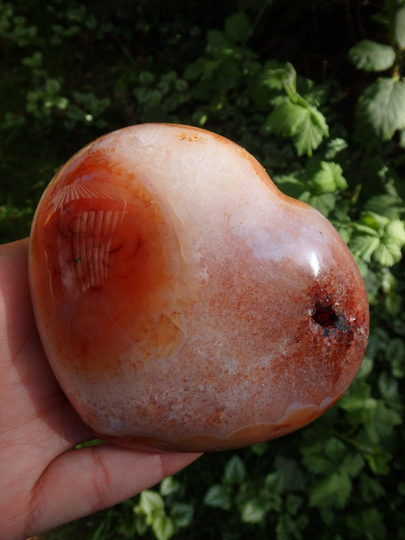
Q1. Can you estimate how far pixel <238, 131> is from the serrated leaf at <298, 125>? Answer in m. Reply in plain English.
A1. The segment joining the serrated leaf at <298, 125> and pixel <238, 131> has a length of 0.127 m.

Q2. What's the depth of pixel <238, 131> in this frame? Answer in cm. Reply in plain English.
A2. The estimated depth of pixel <238, 131> from the camera is 58.3 cm.

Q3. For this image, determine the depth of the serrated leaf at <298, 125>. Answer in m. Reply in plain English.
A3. The z-distance from the camera to the serrated leaf at <298, 125> is 0.461 m.

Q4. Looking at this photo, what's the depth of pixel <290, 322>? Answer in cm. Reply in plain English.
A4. Pixel <290, 322> has a depth from the camera of 36.8 cm.

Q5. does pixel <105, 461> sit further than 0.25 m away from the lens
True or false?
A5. true

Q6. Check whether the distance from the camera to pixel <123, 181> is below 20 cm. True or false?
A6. false

